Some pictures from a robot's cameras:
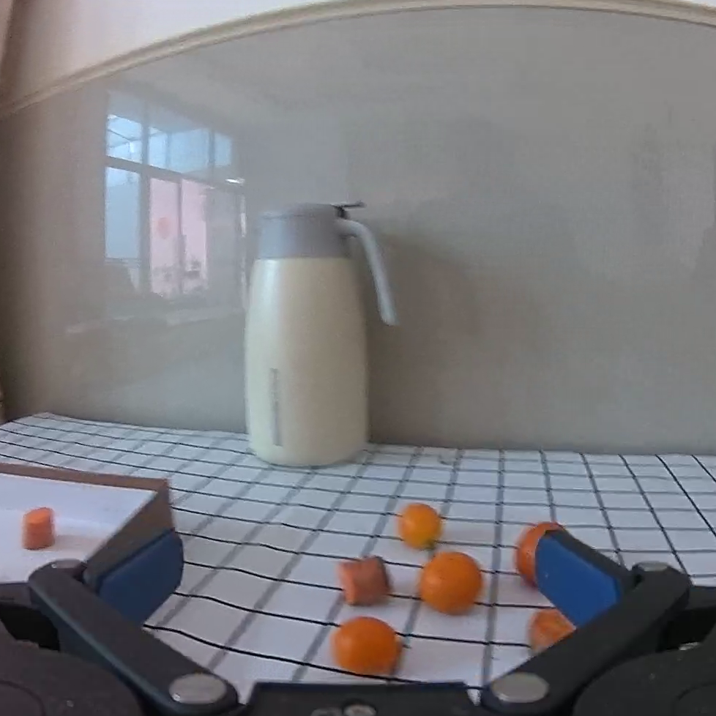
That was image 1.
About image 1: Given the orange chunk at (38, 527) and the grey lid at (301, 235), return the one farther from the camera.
grey lid
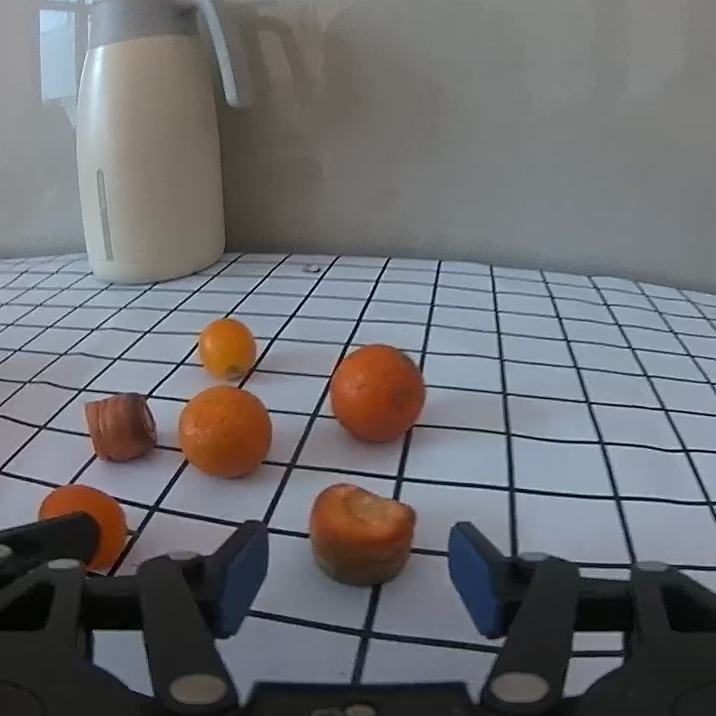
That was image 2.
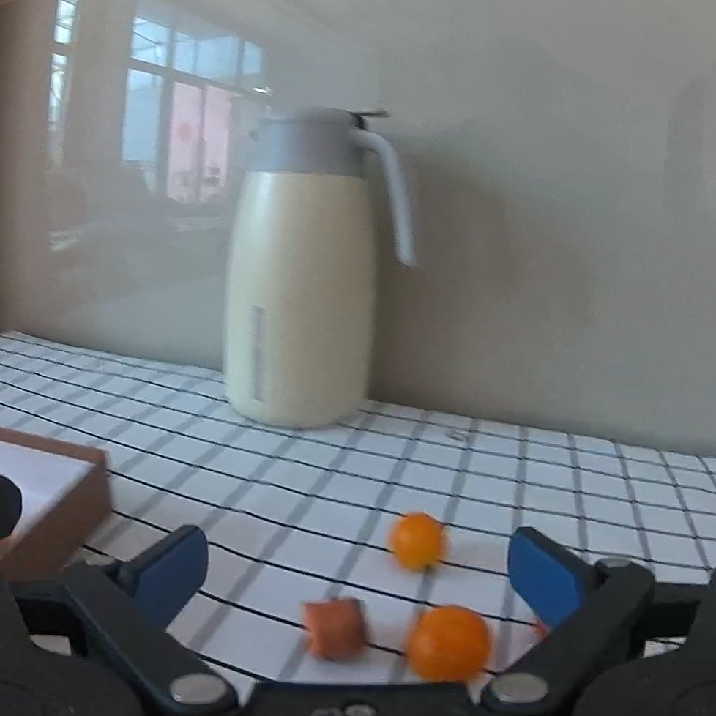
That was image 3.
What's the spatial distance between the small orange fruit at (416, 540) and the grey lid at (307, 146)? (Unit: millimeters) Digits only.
309
